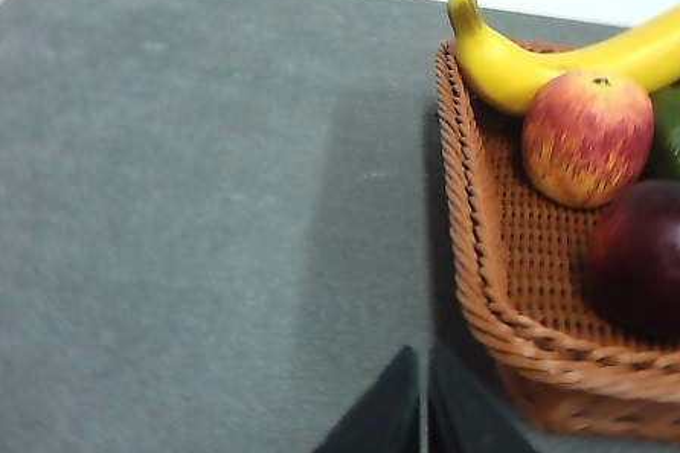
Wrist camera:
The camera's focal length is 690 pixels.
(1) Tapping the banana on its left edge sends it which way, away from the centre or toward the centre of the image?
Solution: away from the centre
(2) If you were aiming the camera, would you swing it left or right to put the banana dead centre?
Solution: right
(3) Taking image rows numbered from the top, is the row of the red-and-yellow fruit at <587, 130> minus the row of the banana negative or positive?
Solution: positive
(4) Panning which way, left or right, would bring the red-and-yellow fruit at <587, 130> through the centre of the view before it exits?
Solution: right
